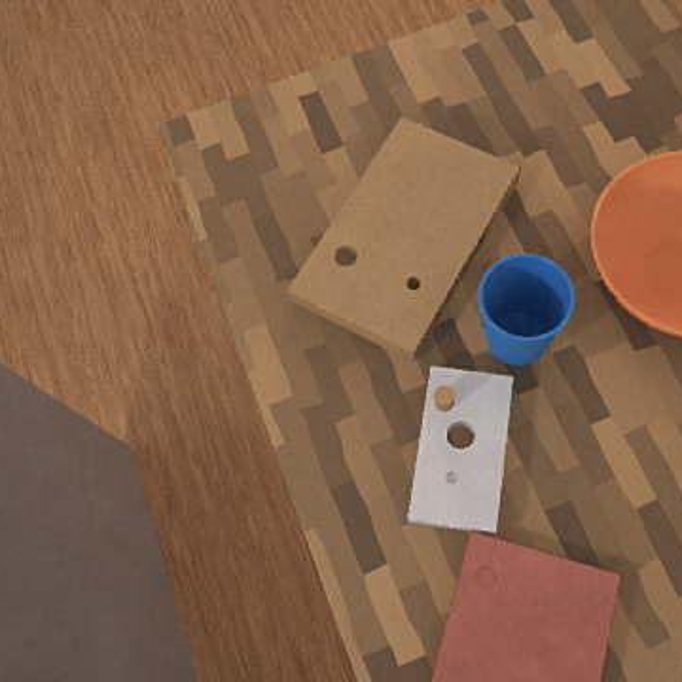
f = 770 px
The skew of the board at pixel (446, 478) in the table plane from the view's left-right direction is 79 deg.
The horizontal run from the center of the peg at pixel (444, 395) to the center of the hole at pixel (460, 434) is 3.0 centimetres.
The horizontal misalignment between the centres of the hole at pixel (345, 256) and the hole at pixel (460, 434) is 18.4 centimetres.
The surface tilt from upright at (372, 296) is 90 deg.
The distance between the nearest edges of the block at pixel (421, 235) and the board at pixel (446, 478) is 1.6 centimetres.
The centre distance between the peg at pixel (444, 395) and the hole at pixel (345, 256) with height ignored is 15.5 centimetres.
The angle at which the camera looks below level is 67 deg.
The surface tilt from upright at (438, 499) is 90 deg.
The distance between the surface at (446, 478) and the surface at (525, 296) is 16.3 centimetres.
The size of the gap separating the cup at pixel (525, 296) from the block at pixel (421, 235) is 3.8 centimetres.
